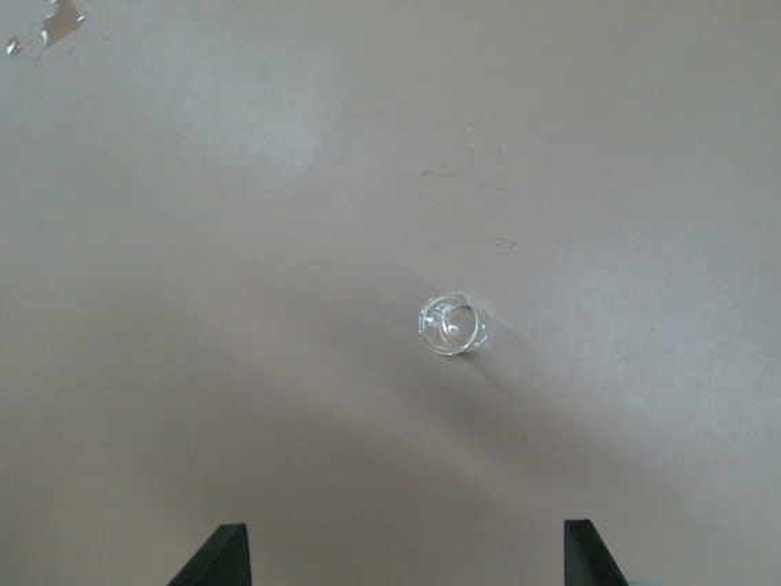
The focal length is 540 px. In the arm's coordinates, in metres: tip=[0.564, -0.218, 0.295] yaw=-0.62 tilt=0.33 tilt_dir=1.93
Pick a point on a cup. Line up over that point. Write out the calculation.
Cup: pixel (451, 325)
Spot straight below the gripper: (526, 424)
Gap right in the picture ≈ -0.066 m
Gap up in the picture ≈ 0.087 m
Picture right, in the arm's axes = (cos(yaw), sin(yaw)) = (cos(-0.62), sin(-0.62)) = (0.814, -0.581)
Picture up, in the arm's axes = (-sin(yaw), cos(yaw)) = (0.581, 0.814)
Move = gap right * picture right + gap up * picture up = -0.066 * (0.814, -0.581) + 0.087 * (0.581, 0.814) = (-0.003, 0.109) m
Target = tip + move = (0.564, -0.218) + (-0.003, 0.109) = (0.561, -0.109) m
Length of the move = sqrt((-0.003)^2 + 0.109^2) = 0.109 m
Already lined up (within 0.02 m)? 0.109 >= 0.02, so no
